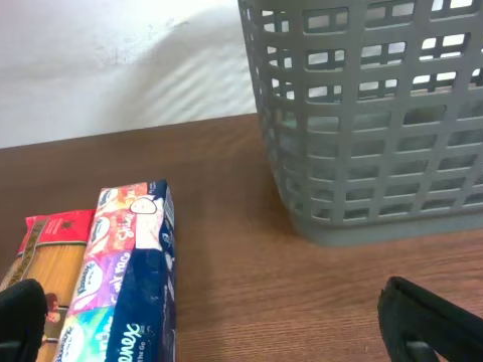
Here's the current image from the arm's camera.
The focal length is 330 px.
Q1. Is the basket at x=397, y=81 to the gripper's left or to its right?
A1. Right.

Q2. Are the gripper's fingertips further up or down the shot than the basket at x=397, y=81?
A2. Down.

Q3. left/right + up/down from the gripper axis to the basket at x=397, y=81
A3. 0.110 m to the right / 0.039 m up.

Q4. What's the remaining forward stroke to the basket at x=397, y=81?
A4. Roughly 0.140 m.

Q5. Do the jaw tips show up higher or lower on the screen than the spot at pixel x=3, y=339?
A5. Higher.

